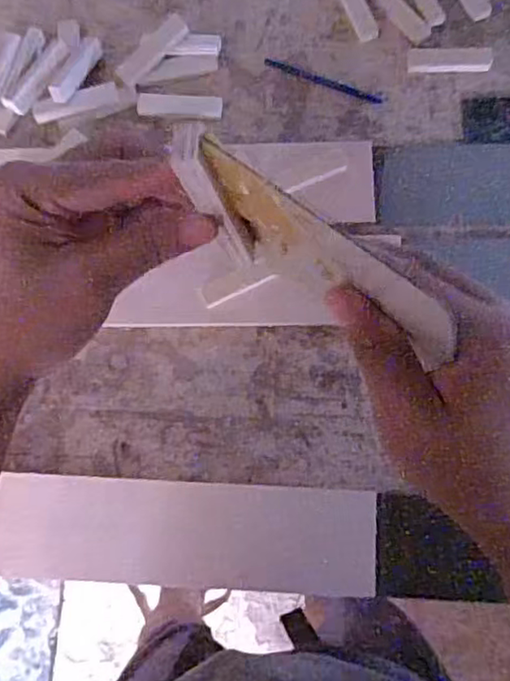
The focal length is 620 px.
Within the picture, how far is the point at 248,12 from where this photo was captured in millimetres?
673

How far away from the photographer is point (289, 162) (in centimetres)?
64.2

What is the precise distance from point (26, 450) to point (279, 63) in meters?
0.476

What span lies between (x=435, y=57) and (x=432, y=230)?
19.6 centimetres

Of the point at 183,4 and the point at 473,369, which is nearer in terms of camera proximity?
the point at 473,369

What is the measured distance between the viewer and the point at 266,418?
0.600 metres

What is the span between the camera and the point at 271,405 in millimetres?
601

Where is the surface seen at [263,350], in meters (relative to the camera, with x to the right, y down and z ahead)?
(0.009, 0.009, 0.609)

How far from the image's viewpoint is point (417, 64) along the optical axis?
644 mm

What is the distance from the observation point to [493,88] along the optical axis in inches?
25.00

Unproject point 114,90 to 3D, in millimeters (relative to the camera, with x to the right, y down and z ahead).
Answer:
(-148, -264, 652)

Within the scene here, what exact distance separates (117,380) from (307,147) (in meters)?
0.307

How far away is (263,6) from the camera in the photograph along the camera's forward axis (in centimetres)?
67.3

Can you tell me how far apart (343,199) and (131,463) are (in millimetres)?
331

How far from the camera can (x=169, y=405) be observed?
1.995 ft

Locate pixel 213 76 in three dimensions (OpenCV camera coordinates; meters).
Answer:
(-0.046, -0.286, 0.663)

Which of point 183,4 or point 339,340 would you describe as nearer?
point 339,340

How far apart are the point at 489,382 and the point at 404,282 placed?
125 millimetres

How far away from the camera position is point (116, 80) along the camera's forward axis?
653mm

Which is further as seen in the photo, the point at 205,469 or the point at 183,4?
the point at 183,4

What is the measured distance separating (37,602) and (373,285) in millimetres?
1095
